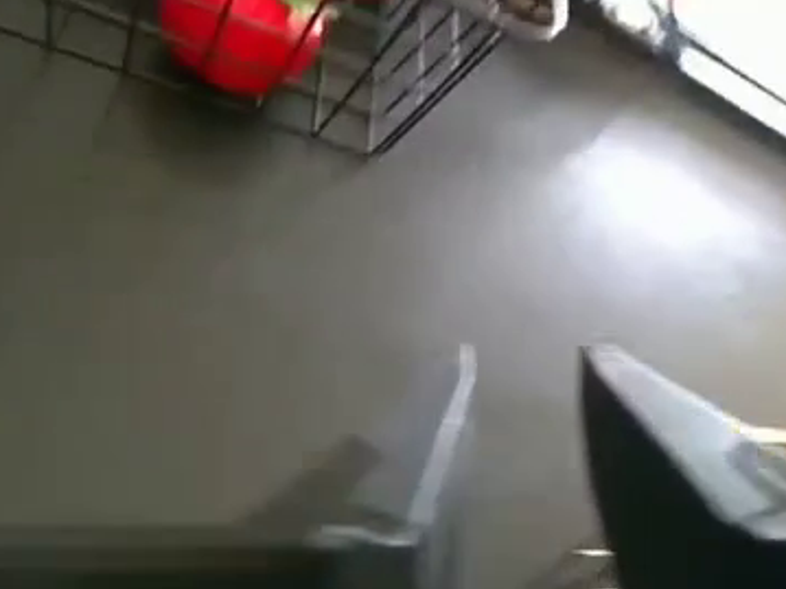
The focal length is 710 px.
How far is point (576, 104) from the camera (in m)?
0.484
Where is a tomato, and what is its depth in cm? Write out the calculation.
Position in the image: (266, 49)
Endpoints: (160, 7), (318, 7)
Size in the image = 318 - 160 = 158 px
Real size: about 6.6 cm
Depth = focal length * real size / size in the image = 710 * 6.6 / 158 = 29.7 cm
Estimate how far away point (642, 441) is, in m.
0.080
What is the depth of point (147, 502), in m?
0.233
